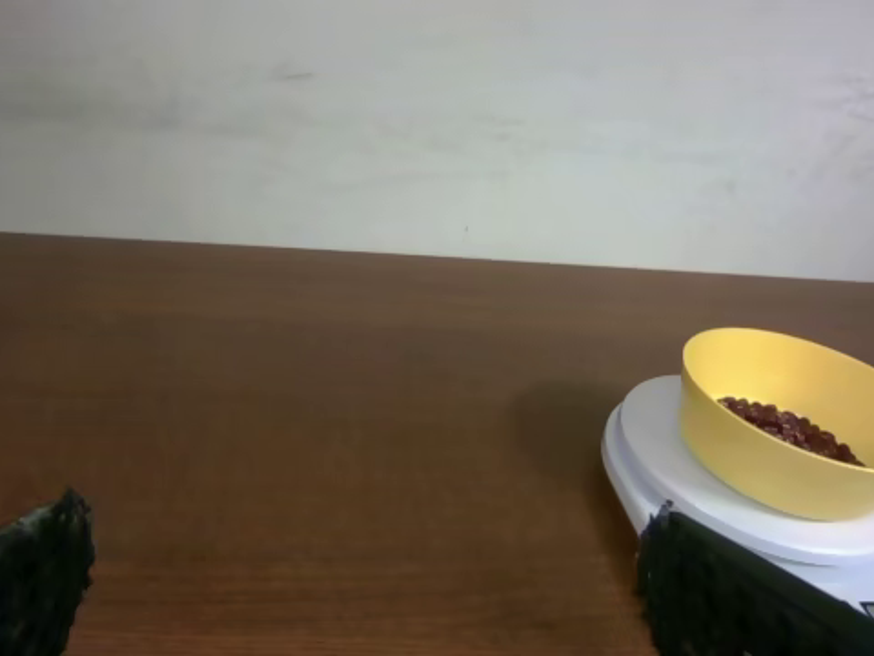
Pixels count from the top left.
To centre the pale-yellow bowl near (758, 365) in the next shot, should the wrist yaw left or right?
right
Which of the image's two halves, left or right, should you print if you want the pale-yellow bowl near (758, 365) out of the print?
left
